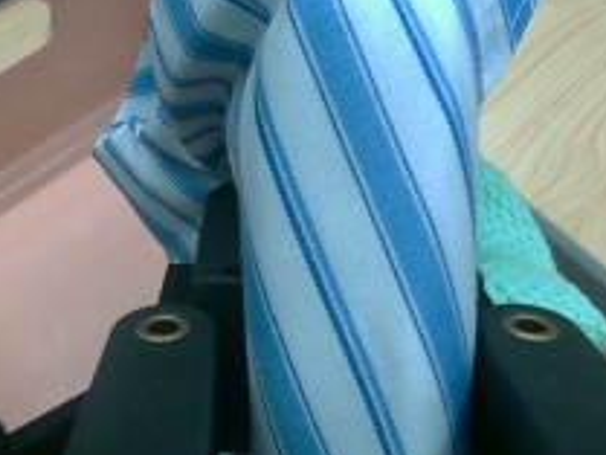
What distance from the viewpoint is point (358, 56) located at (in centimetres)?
6.8

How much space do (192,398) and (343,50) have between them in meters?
0.040

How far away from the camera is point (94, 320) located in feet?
0.854

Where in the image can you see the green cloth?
(529, 259)

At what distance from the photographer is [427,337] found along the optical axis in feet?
0.229

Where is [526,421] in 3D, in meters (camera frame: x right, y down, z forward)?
(0.022, 0.020, 0.064)

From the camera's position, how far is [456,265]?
71 mm

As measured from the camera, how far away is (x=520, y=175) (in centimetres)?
29.4

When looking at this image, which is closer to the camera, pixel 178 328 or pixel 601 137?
pixel 178 328

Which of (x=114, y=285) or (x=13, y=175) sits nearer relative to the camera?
(x=114, y=285)

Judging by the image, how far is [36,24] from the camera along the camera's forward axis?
1.112 ft

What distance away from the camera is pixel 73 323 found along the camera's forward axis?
260 mm

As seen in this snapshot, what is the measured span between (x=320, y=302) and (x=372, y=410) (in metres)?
0.013

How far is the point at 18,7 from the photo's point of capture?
0.256 m

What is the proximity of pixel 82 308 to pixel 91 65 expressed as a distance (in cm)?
11.6

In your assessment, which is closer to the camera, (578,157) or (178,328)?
(178,328)

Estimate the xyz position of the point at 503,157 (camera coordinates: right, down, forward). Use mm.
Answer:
(92, -32, 299)

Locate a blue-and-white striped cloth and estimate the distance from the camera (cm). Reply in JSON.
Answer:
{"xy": [363, 184], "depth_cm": 6.8}
